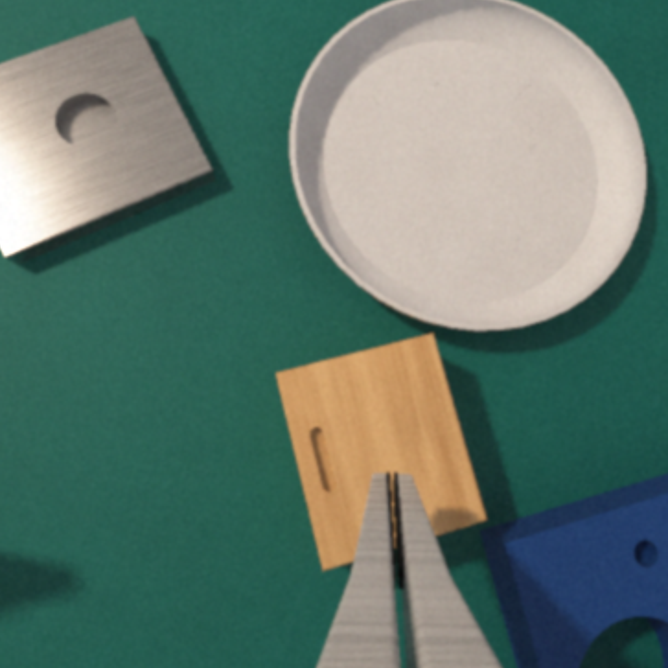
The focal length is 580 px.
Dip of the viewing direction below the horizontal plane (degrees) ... 80 degrees
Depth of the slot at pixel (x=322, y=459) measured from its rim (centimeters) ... 0.3 cm
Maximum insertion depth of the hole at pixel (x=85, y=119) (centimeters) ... 0.5 cm
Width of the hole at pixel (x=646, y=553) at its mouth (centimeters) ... 0.8 cm
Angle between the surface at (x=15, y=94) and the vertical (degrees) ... 90 degrees
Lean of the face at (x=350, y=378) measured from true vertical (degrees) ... 90 degrees
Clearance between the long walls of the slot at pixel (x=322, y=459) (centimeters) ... 0.4 cm
